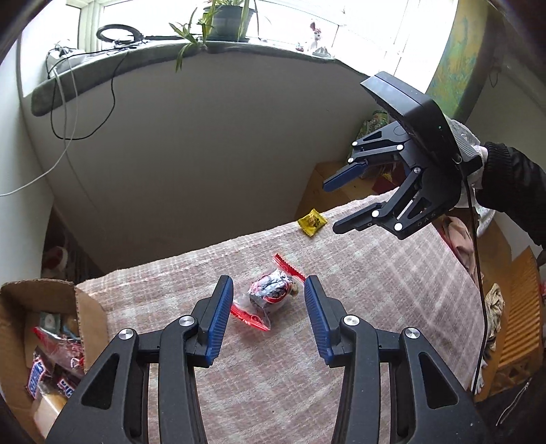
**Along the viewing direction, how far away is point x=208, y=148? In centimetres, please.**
54

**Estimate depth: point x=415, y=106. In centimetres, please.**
9

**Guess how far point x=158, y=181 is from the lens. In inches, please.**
21

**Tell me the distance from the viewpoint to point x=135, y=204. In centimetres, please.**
54

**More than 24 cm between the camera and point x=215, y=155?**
yep

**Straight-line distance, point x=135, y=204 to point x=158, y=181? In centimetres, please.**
10

